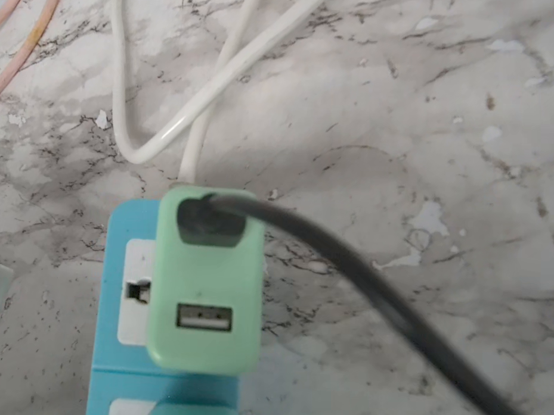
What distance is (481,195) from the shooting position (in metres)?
0.160

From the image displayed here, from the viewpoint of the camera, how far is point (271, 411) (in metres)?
0.151

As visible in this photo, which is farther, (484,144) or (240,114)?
(240,114)

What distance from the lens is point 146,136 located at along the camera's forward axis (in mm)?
213

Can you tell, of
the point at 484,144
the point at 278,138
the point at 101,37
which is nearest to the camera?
the point at 484,144

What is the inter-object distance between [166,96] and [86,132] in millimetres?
57

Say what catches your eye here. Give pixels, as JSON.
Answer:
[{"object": "green adapter", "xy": [204, 297]}, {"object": "looped white cord", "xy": [120, 62]}, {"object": "blue power strip", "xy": [164, 387]}, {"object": "black cable", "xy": [407, 315]}]

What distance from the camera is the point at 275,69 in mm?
202

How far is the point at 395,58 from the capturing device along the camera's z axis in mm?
187

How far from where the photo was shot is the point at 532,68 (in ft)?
0.559

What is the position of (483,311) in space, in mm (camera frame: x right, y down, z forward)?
(63, 32, 148)

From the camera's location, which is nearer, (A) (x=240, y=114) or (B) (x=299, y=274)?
(B) (x=299, y=274)

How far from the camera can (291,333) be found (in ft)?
0.522

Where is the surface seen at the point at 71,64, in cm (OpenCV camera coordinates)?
(-14.0, -9.2, 25.3)

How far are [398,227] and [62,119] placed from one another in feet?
0.673

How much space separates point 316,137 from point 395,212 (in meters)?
0.045

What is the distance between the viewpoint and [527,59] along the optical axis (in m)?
0.172

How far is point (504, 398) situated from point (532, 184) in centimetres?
6.5
